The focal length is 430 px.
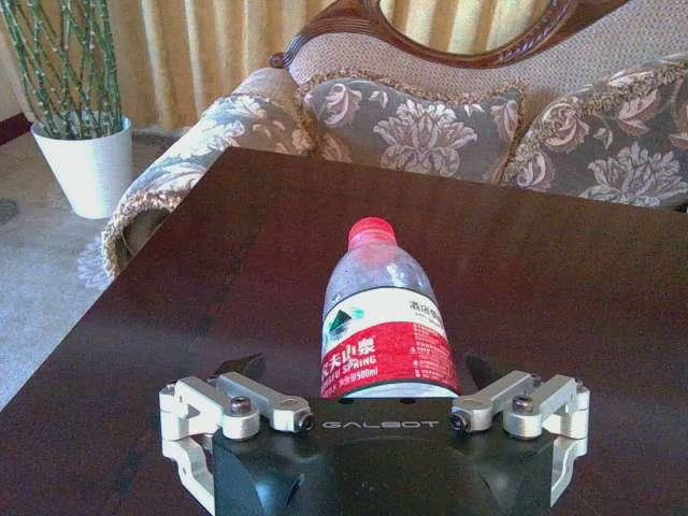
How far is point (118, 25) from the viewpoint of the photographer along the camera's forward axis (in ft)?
6.359

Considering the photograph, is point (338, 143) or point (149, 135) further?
point (149, 135)

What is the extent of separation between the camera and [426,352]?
18.6cm

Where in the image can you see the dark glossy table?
(560, 312)

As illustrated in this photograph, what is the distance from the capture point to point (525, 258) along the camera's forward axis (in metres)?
0.351

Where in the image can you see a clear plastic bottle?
[383, 324]

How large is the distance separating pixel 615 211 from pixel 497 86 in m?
1.092

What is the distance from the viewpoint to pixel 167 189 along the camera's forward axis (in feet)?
2.516

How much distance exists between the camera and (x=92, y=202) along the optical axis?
166.2cm

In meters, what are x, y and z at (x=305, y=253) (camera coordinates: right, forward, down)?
(-0.032, 0.335, -0.008)

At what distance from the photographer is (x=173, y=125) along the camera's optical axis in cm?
221.9

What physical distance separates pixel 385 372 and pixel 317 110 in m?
1.222

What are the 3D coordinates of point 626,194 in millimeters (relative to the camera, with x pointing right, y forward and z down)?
(851, 1274, -211)

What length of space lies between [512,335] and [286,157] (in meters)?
0.298

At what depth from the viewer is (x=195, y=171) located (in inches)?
32.41

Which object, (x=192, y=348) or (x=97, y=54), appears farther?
(x=97, y=54)

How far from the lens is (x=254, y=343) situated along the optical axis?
0.260 meters

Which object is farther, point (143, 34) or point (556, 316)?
point (143, 34)

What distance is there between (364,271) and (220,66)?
212.7cm
